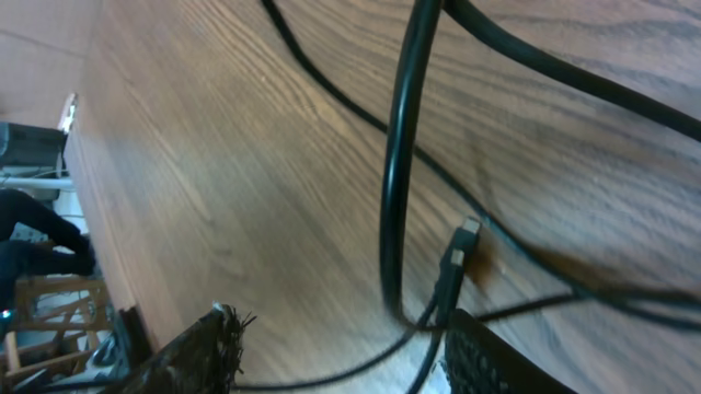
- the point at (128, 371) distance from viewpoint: 391 millimeters
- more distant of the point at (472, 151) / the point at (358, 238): the point at (358, 238)
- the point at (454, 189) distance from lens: 193 millimeters
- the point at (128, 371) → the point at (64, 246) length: 1753 millimeters
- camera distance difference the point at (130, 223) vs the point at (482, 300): 277 millimeters
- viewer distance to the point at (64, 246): 1720 millimeters
